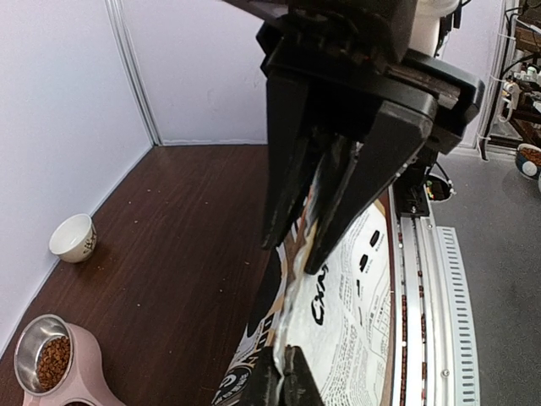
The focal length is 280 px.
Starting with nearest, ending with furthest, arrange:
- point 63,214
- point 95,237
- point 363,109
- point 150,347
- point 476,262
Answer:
point 363,109 < point 150,347 < point 476,262 < point 95,237 < point 63,214

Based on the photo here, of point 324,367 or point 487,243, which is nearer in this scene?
point 324,367

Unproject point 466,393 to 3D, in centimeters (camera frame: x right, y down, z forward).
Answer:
(25.1, 24.3, 26.9)

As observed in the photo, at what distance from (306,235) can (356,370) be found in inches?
5.18

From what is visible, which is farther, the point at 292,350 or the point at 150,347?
the point at 150,347

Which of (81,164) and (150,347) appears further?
(81,164)

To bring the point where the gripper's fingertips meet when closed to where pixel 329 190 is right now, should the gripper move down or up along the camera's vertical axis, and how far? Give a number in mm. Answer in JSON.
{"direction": "up", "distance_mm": 63}

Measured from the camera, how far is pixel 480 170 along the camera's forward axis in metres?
0.592

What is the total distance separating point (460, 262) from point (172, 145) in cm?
82.8

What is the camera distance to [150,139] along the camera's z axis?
881 mm

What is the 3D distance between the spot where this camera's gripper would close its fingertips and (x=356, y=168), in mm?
76

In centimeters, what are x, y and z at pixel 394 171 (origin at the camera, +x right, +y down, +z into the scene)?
(4.3, -1.5, 9.9)

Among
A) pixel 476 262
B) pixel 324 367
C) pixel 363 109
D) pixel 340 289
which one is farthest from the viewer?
pixel 476 262

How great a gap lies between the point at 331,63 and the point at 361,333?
0.629ft

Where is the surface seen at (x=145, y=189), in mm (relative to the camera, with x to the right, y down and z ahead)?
(-343, -59, 684)

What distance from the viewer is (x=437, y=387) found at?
28.7cm

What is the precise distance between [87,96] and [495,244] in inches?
39.61

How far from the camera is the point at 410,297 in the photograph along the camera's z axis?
39.6 centimetres

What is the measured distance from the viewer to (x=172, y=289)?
0.455 m

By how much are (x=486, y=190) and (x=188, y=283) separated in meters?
0.665

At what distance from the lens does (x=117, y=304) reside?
17.22 inches

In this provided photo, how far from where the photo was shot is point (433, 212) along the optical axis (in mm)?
514

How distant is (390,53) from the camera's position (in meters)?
0.091

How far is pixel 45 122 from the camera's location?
48.7cm

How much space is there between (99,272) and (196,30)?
63.8 cm

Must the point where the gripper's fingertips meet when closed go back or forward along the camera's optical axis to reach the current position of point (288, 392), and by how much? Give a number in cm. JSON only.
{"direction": "back", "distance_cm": 2.6}

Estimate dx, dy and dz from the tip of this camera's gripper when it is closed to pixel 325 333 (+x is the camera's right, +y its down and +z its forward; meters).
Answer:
(0.025, 0.013, 0.049)
